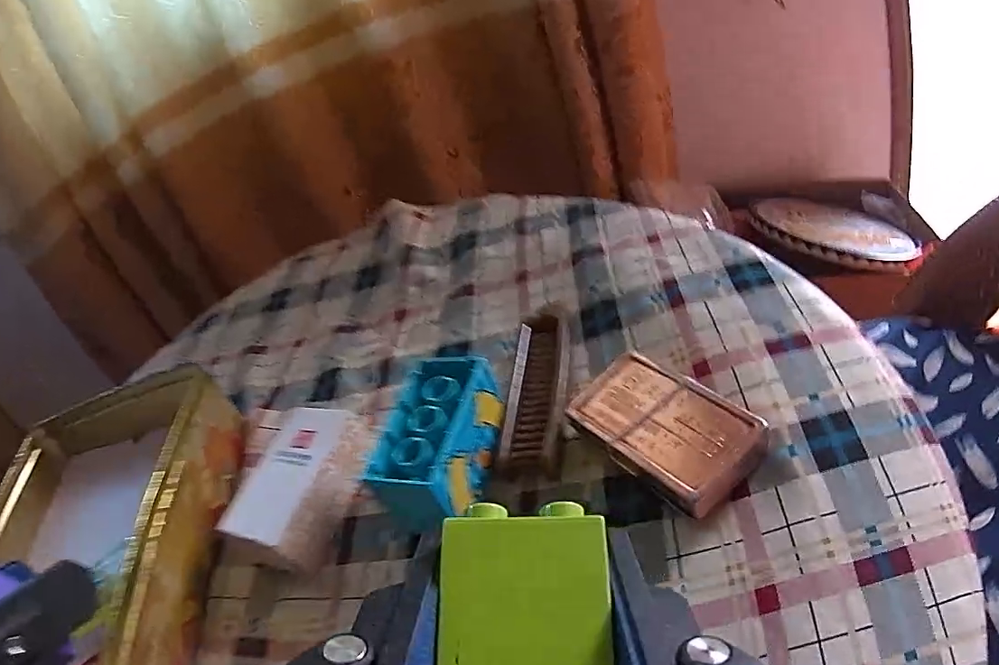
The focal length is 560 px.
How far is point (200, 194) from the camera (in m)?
0.584
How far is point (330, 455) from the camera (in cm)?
23.3
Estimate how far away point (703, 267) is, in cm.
27.2
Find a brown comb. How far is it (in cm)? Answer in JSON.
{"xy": [531, 441], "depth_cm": 22.3}
